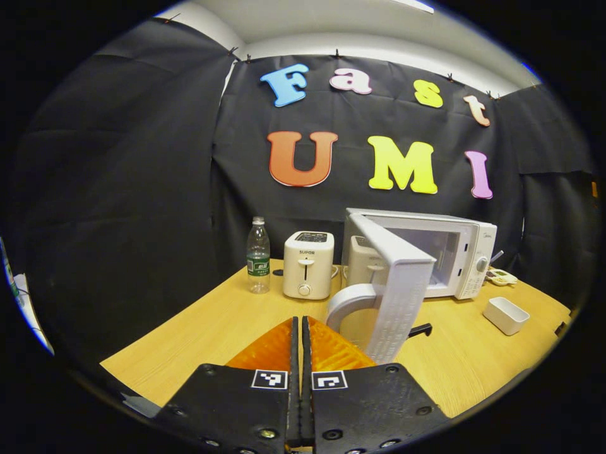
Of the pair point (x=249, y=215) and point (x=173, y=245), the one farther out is point (x=249, y=215).
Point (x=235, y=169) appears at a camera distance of 809 mm.
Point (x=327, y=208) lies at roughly 828 mm from the camera.
